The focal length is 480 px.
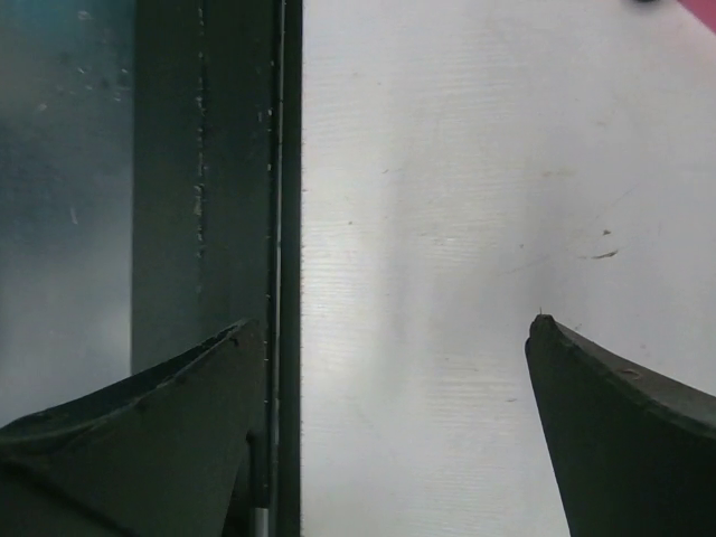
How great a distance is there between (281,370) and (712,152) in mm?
362

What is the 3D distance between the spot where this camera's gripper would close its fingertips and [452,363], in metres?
0.232

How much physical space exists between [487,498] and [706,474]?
1.121 feet

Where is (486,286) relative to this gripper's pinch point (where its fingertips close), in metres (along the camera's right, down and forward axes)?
(0.085, -0.005, 0.209)

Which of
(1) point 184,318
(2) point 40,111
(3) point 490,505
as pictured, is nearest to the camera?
(3) point 490,505

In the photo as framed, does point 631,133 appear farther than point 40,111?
No

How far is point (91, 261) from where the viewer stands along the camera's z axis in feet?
1.478

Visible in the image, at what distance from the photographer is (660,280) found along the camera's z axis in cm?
32.5

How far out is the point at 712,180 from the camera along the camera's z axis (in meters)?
0.315

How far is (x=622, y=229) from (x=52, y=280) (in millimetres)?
487

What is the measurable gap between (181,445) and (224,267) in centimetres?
33.0

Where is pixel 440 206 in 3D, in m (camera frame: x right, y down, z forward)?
(0.063, -0.047, 0.366)

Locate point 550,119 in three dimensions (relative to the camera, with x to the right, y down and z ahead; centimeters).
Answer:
(14.1, -10.9, 34.2)

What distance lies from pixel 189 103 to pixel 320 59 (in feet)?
0.389

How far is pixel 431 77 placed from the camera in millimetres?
365

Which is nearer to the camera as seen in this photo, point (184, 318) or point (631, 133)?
point (631, 133)

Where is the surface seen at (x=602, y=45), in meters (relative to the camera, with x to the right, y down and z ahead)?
(0.175, -0.160, 0.331)

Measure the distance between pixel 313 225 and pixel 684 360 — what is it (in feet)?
0.963

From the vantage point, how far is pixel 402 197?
37.3 cm

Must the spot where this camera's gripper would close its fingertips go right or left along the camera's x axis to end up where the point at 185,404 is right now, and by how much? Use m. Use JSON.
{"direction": "left", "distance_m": 0.046}

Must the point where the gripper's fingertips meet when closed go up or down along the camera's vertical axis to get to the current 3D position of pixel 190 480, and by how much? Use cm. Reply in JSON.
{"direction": "down", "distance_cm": 2.4}

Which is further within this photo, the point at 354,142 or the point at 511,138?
the point at 354,142

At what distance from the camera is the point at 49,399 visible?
1.534 feet

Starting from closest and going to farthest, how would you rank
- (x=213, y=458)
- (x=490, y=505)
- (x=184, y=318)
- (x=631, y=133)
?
(x=213, y=458)
(x=631, y=133)
(x=490, y=505)
(x=184, y=318)

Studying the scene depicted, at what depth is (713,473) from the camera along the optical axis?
58 millimetres

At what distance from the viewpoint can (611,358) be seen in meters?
0.103

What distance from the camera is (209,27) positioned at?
41.2cm
